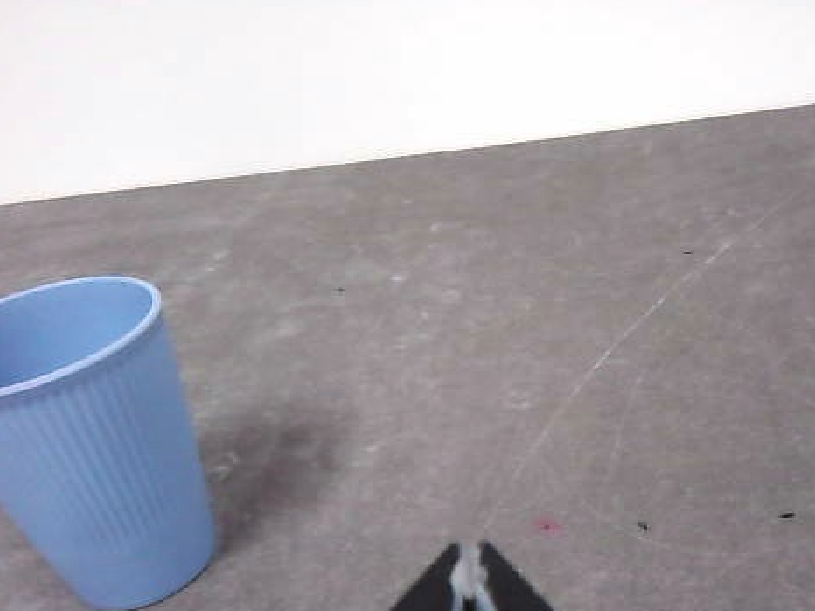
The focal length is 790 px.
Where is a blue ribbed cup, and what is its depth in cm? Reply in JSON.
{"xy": [49, 386], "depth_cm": 23.7}
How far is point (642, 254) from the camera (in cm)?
49.2
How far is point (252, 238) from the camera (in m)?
0.606
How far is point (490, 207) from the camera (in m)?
0.596
